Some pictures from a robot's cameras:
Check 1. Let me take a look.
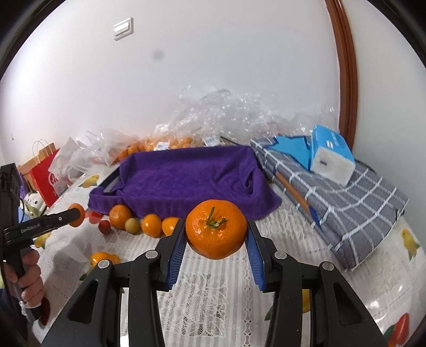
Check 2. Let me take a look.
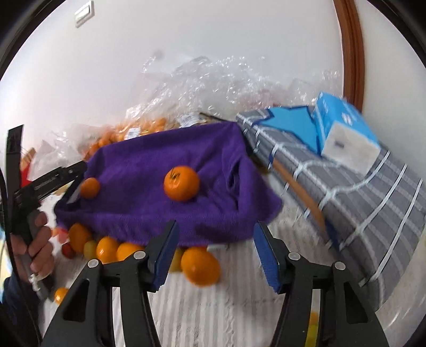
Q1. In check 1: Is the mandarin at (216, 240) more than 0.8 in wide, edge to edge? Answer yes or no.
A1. yes

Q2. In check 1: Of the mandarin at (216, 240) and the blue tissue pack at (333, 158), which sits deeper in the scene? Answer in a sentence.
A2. The blue tissue pack is deeper.

